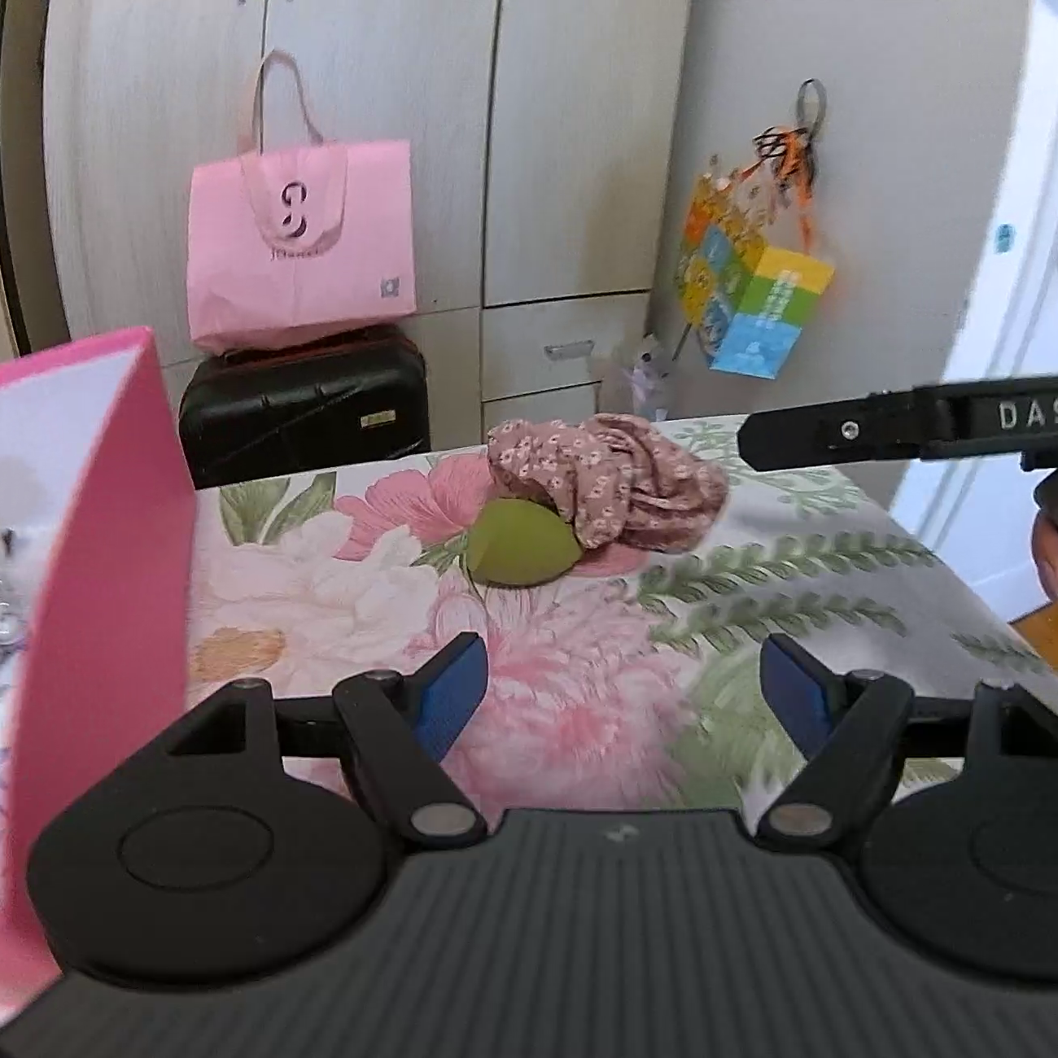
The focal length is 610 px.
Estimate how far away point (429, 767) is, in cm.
7.4
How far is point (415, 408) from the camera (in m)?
0.76
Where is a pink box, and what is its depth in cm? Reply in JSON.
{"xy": [98, 570], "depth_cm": 14.0}
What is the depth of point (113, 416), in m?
0.17
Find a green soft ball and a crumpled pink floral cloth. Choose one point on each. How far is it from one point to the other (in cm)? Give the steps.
Green soft ball: pixel (522, 544), depth ≈ 26.7 cm
Crumpled pink floral cloth: pixel (615, 485), depth ≈ 26.7 cm
Difference across the image ≈ 4.9 cm
Depth difference = 26.7 − 26.7 = 0.0 cm
Distance = √(difference across the image² + depth difference²) = √(4.9² + 0.0²) = 4.9 cm
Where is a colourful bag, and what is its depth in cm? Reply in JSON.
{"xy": [754, 302], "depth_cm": 71.1}
